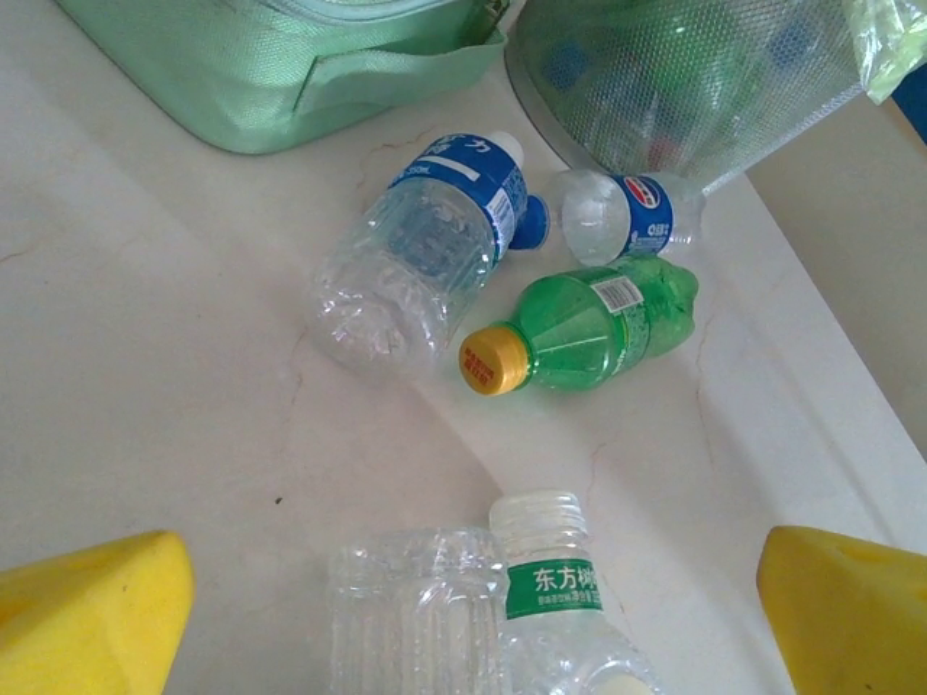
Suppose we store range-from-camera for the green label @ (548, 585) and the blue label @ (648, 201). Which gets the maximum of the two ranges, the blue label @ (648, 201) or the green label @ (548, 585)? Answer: the blue label
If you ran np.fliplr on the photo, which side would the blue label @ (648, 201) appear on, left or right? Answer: left
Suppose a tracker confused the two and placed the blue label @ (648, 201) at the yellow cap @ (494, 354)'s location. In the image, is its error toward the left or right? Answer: left
